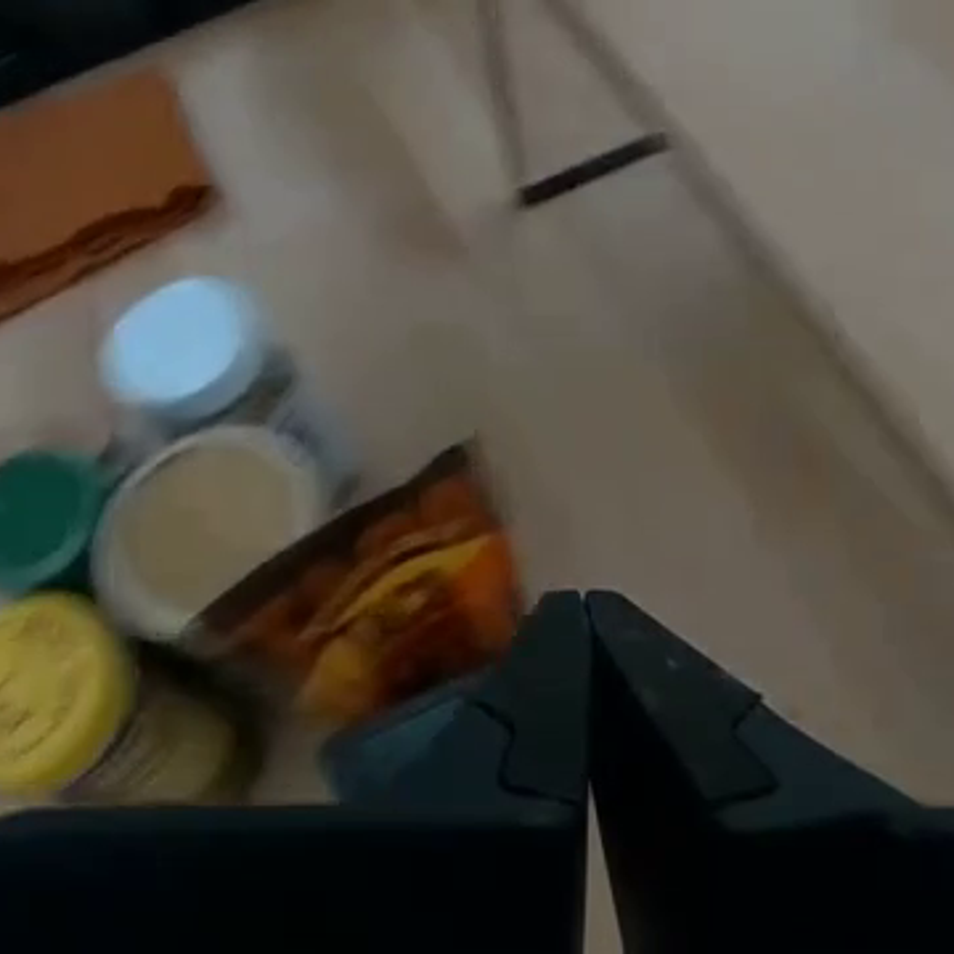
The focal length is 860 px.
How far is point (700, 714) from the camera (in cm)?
7.1
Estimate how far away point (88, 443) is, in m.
0.38
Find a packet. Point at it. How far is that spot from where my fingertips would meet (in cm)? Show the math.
Where the fingertips would meet: at (584, 626), depth ≈ 10.9 cm
Packet: at (374, 610), depth ≈ 23.6 cm
Ahead = object depth - fingertip depth = 23.6 - 10.9 = 12.7 cm
Right of the fingertips ≈ -4.5 cm
Down from the fingertips ≈ 1.7 cm
Distance = √(ahead² + right² + down²) = √(12.7² + (-4.5)² + 1.7²) = 13.6 cm
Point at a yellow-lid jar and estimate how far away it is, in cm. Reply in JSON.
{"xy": [62, 719], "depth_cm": 21.0}
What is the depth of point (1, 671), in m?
0.22
